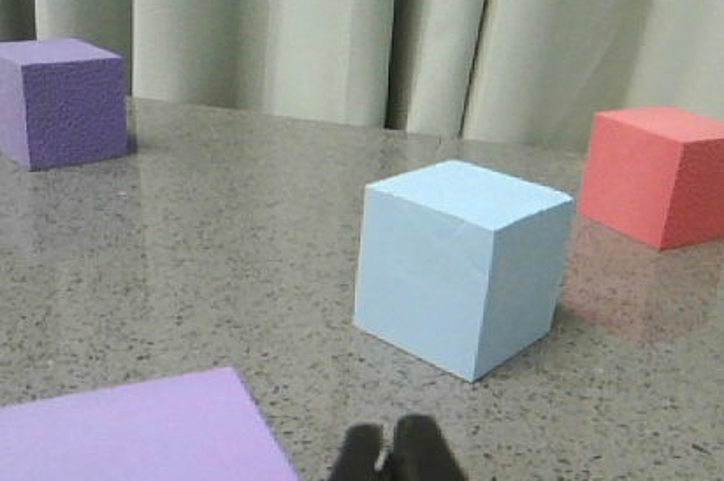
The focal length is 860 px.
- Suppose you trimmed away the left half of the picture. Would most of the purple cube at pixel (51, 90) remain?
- no
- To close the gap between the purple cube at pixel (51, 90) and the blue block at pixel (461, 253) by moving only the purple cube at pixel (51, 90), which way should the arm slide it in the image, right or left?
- right
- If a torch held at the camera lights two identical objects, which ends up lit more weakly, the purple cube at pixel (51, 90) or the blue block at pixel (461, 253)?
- the purple cube
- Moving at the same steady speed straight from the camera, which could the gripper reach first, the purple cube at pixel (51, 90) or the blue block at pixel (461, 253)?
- the blue block
